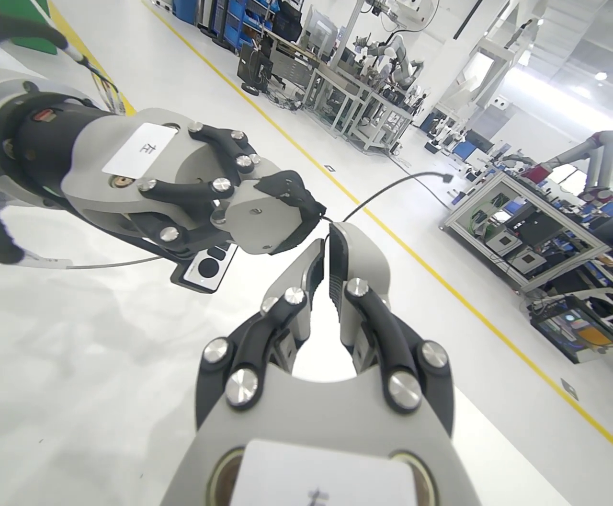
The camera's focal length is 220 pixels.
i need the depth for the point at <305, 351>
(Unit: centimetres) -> 30.9 centimetres
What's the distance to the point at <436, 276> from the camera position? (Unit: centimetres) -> 202.5 centimetres
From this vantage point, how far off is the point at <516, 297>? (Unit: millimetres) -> 2554 millimetres
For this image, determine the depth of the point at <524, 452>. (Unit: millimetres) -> 1199 millimetres
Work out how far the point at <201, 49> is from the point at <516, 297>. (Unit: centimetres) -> 565.7 centimetres
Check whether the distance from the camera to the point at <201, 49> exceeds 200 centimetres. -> yes
